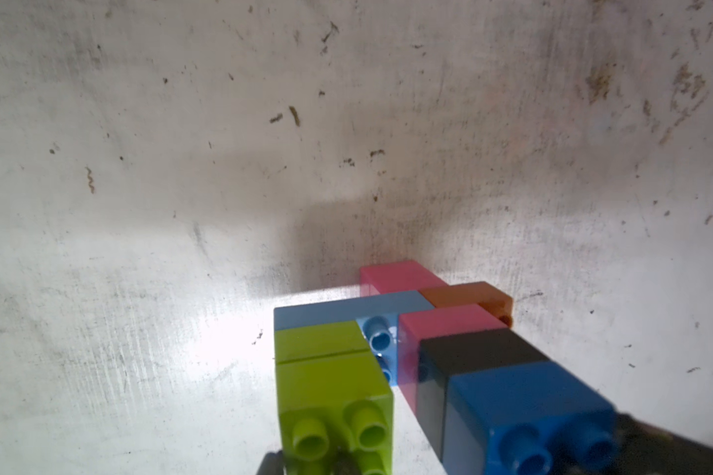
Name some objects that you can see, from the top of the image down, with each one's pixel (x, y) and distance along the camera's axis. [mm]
1. pink toy block: [408, 275]; 163 mm
2. pink toy block: [414, 328]; 117 mm

